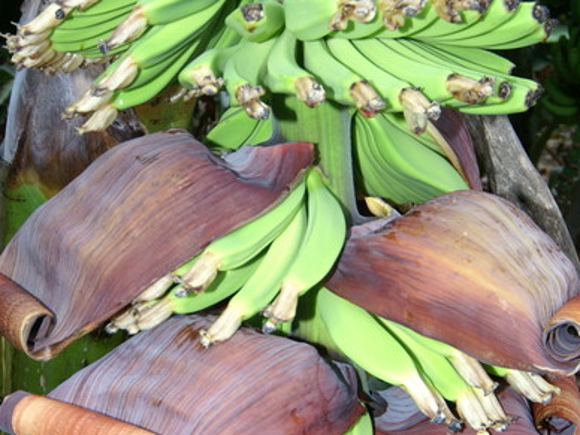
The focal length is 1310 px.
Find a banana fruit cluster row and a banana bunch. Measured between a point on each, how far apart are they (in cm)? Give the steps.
Banana fruit cluster row: at (308, 30), depth ≈ 86.1 cm
Banana bunch: at (374, 53), depth ≈ 90.3 cm
Gap across the image ≈ 4.6 cm
Depth gap = 90.3 − 86.1 = 4.2 cm
Total distance = √(gap across the image² + depth gap²) = √(4.6² + 4.2²) = 6.2 cm
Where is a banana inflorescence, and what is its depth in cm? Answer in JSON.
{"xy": [305, 44], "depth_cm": 89.5}
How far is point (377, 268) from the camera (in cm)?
81.8
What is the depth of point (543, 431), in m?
0.863
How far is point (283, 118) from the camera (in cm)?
93.2
